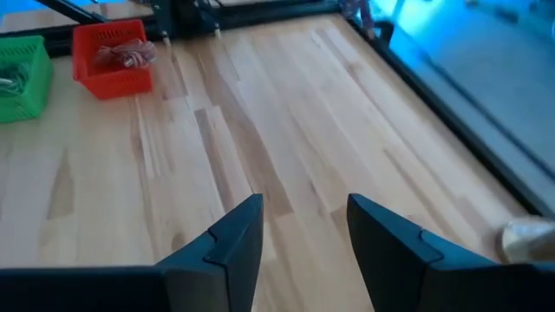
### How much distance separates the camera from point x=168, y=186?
Around 39.3cm

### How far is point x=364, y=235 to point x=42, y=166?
Around 48.0cm

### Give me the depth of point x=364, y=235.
Around 8.7cm

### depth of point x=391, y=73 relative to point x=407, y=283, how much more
Around 51.4cm

